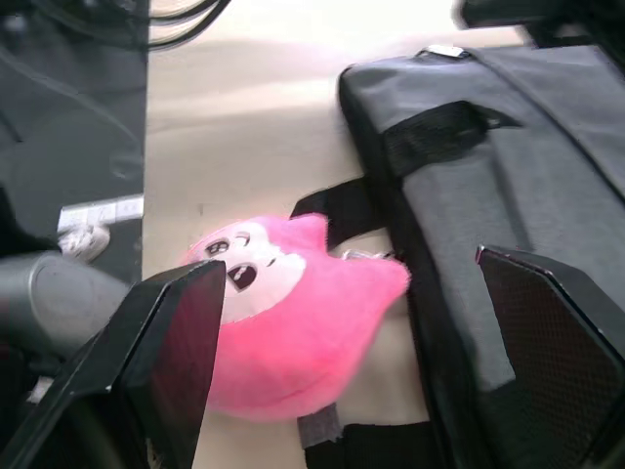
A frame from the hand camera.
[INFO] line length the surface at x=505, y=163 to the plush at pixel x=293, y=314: 5 inches
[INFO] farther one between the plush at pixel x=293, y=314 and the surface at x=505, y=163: the surface at x=505, y=163
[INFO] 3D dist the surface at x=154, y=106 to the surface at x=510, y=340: 11 inches
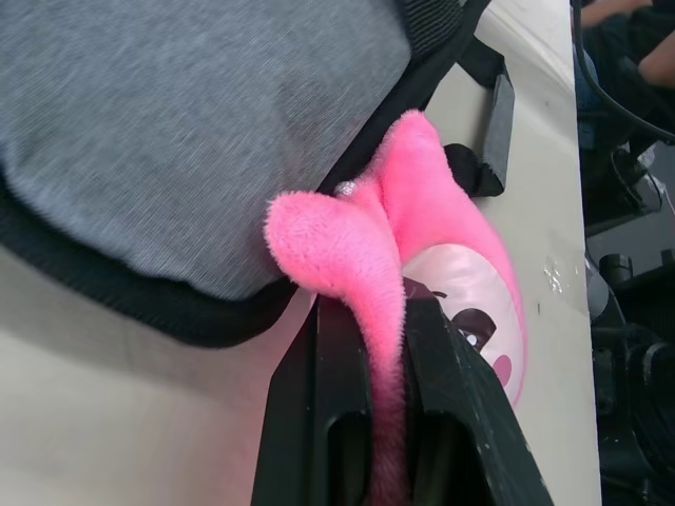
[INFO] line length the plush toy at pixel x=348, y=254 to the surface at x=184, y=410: 2 inches
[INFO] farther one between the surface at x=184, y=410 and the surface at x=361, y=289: the surface at x=184, y=410
